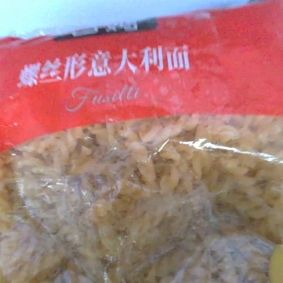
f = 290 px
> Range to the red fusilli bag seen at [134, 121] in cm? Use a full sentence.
The depth of the red fusilli bag seen at [134, 121] is 11.4 centimetres.
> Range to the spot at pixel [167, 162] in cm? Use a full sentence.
The depth of the spot at pixel [167, 162] is 11.2 centimetres.
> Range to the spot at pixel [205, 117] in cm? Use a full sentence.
The depth of the spot at pixel [205, 117] is 11.2 centimetres.
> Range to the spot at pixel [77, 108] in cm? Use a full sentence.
The depth of the spot at pixel [77, 108] is 11.9 centimetres.
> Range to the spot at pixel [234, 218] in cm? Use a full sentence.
The depth of the spot at pixel [234, 218] is 11.5 centimetres.
